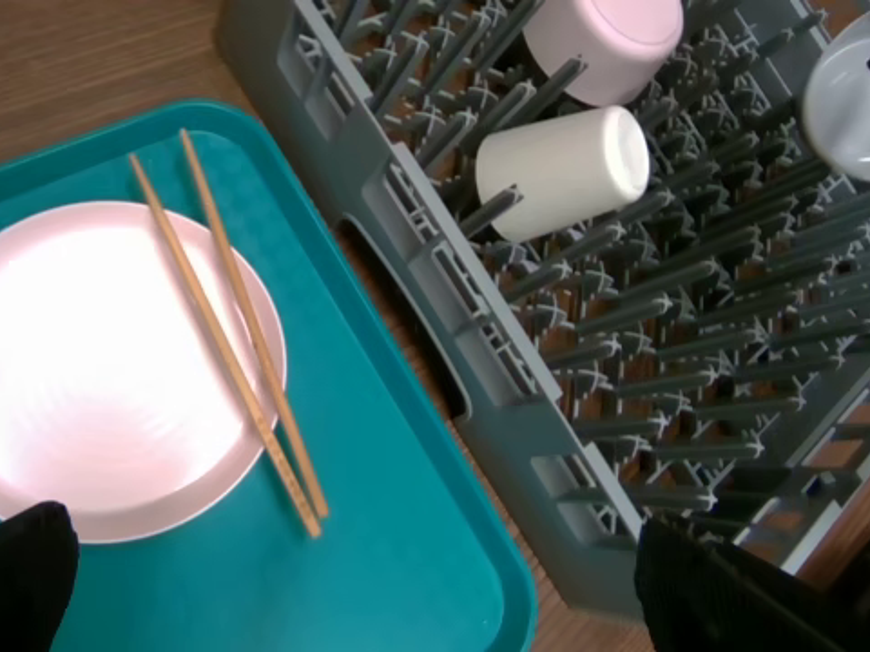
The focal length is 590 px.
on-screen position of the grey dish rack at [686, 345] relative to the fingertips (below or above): above
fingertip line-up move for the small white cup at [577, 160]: 4.9 in right, then 0.4 in up
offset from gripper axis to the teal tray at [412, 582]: 1.3 in right, then 9.0 in down
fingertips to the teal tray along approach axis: 7.3 in
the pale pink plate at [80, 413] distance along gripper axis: 7.7 in
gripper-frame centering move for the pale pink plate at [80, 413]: 5.9 in left, then 4.4 in down
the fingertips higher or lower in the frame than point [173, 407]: lower
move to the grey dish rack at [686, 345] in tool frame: 9.5 in right, then 5.1 in down, then 12.3 in forward
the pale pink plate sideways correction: 5.9 in left
